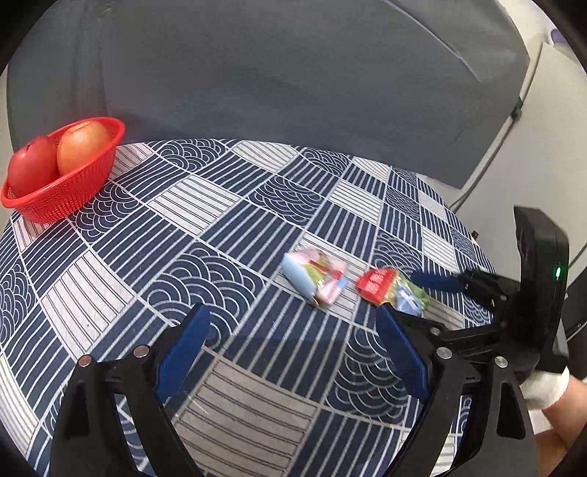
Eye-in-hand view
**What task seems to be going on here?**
Grippers are picking up or handling small wrapped items on a table.

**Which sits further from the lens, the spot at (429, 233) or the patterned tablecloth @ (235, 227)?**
The spot at (429, 233)

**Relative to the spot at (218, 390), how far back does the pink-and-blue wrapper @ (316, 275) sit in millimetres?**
Approximately 49 millimeters

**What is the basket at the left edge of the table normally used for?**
Holding fruit or other items

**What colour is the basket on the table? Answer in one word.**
Red

